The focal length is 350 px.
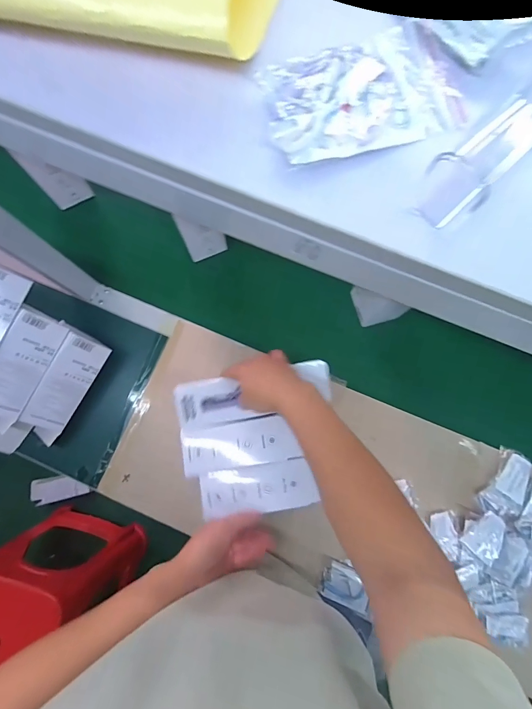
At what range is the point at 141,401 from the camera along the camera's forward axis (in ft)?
2.100

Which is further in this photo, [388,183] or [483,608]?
[483,608]

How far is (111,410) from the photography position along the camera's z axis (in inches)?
25.25

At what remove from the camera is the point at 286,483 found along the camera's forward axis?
537mm

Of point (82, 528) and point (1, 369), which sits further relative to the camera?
point (82, 528)

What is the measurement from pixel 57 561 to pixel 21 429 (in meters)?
1.062

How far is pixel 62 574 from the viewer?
3.559 ft

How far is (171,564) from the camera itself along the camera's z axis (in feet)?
1.369

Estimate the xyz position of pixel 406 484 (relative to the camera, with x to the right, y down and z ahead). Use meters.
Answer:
(0.241, 0.223, 0.597)

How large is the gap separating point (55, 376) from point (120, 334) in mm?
145

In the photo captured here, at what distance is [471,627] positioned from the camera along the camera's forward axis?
0.265 metres

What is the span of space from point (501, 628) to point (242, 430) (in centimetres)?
51.5

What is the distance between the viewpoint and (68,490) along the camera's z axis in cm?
129.8

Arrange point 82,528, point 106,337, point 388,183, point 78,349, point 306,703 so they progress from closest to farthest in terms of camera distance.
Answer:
point 388,183, point 306,703, point 78,349, point 106,337, point 82,528

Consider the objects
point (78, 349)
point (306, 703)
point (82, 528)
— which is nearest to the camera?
point (306, 703)

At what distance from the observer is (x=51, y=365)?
564 mm

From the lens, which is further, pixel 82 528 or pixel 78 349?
pixel 82 528

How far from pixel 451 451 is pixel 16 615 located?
121.3 centimetres

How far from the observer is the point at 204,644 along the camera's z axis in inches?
11.94

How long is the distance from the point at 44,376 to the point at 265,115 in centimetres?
54.2

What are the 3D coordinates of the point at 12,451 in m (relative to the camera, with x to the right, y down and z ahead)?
(-0.451, 0.173, 0.618)

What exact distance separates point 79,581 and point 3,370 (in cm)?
92.7

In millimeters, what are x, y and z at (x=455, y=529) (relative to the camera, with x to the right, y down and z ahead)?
(316, 292, 580)
